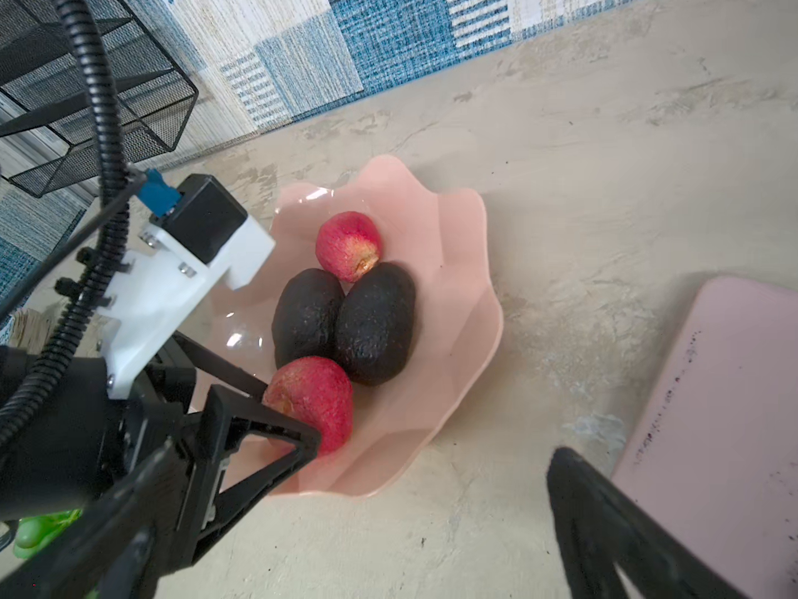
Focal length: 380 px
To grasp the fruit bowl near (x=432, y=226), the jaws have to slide right.
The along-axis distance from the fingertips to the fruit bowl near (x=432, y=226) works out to 22.1 centimeters.
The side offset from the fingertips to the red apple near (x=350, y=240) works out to 0.8 centimeters to the left.
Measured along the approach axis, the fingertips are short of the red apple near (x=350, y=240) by 21.4 centimeters.
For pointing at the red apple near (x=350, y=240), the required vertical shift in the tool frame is down.
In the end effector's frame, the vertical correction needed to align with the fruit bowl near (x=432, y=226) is 2.7 centimeters down.
